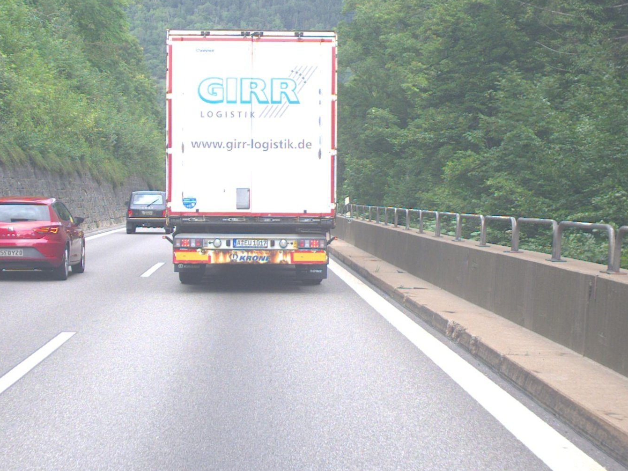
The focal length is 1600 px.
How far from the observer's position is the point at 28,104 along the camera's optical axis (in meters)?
49.2

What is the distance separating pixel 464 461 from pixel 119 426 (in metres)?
2.41

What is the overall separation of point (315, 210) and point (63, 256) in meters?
5.06

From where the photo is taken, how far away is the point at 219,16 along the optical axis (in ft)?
75.9

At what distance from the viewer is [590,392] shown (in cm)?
1107

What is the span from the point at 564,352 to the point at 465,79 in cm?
3959

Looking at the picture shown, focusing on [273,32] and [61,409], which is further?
[273,32]

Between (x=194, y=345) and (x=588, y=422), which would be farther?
(x=194, y=345)

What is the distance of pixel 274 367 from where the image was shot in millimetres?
13900

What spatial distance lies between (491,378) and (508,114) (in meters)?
38.5

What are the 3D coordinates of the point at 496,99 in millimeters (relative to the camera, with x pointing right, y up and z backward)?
(5903, 4382, -52153)

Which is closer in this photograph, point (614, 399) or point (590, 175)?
point (614, 399)

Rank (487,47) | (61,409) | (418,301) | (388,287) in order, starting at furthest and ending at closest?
(487,47)
(388,287)
(418,301)
(61,409)

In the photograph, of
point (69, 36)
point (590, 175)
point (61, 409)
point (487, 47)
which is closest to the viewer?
point (61, 409)

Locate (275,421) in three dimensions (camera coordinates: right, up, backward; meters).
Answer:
(-0.25, -1.23, -10.64)

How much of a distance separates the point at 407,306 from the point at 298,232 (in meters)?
5.77

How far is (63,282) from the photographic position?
84.7ft

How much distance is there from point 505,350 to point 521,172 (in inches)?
1299

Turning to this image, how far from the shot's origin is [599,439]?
32.8 feet

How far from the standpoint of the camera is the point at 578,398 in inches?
426

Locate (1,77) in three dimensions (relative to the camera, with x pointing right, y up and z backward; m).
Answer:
(-8.90, 4.46, -45.46)

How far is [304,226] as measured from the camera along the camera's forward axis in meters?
23.6

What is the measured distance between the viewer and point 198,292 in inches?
941
